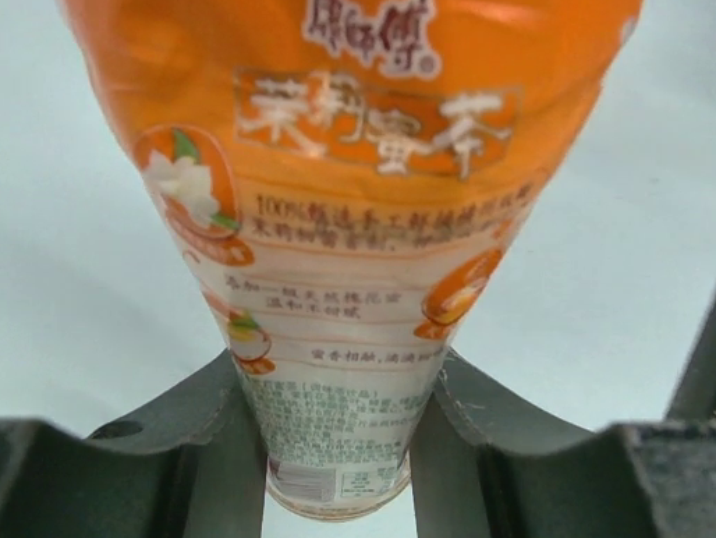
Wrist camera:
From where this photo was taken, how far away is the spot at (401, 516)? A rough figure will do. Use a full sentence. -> The range from the camera to the spot at (401, 516) is 11 in.
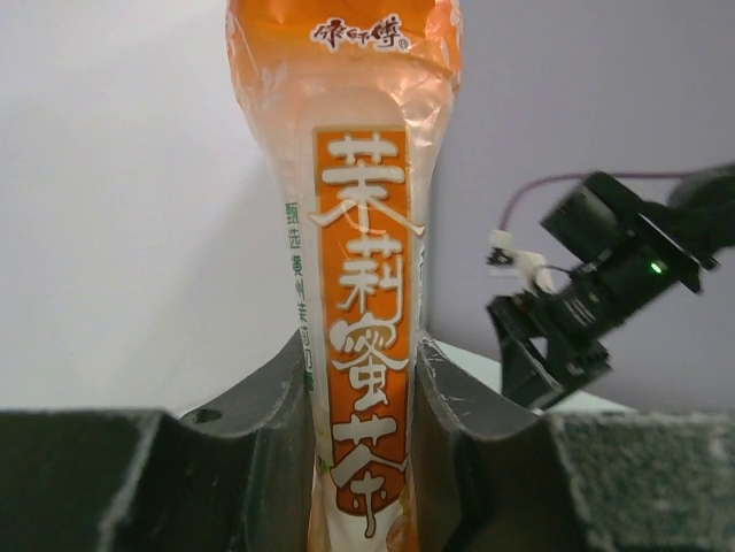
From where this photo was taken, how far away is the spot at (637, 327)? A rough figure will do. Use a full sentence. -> The range from the camera to the spot at (637, 327) is 31 in.
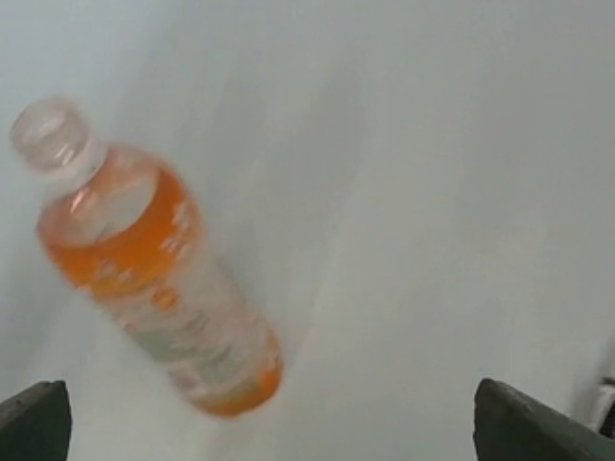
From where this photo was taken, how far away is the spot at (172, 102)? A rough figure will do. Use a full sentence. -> The range from the camera to the spot at (172, 102) is 23 in.
